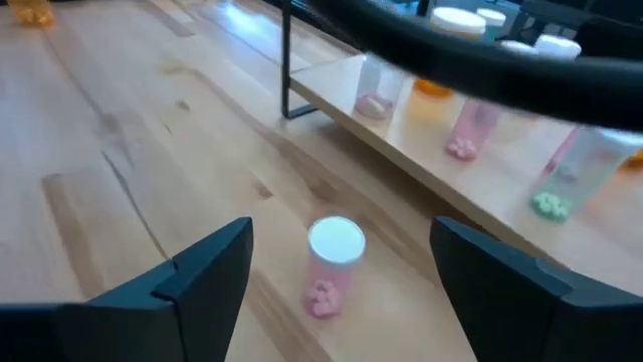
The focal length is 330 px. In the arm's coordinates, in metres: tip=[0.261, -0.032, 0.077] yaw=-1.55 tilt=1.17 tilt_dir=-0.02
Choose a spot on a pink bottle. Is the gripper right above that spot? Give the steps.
Pink bottle: at (336, 235)
Spot straight below the gripper: (323, 347)
Offset right in the picture ≈ 0.000 m
Offset up in the picture ≈ 0.028 m
Picture right, in the arm's axes = (cos(yaw), sin(yaw)) = (cos(-1.55), sin(-1.55)) = (0.021, -1.000)
Picture up, in the arm's axes = (-sin(yaw), cos(yaw)) = (1.000, 0.021)
Move = offset right · picture right + offset up · picture up = 0.000 · (0.021, -1.000) + 0.028 · (1.000, 0.021) = (0.028, 0.001) m
Goal = tip + move = (0.261, -0.032) + (0.028, 0.001) = (0.289, -0.031) m
Distance to move = √(0.028² + 0.001²) = 0.028 m
Lined up (within 0.02 m)? 0.028 ≥ 0.02, so no
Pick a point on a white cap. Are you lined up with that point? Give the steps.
White cap: at (456, 20)
Spot straight below the gripper: (323, 347)
Offset right in the picture ≈ 0.098 m
Offset up in the picture ≈ 0.214 m
Picture right, in the arm's axes = (cos(yaw), sin(yaw)) = (cos(-1.55), sin(-1.55)) = (0.021, -1.000)
Picture up, in the arm's axes = (-sin(yaw), cos(yaw)) = (1.000, 0.021)
Move = offset right · picture right + offset up · picture up = 0.098 · (0.021, -1.000) + 0.214 · (1.000, 0.021) = (0.216, -0.094) m
Goal = tip + move = (0.261, -0.032) + (0.216, -0.094) = (0.477, -0.126) m
Distance to move = √(0.216² + (-0.094)²) = 0.236 m
Lined up (within 0.02 m)? 0.236 ≥ 0.02, so no
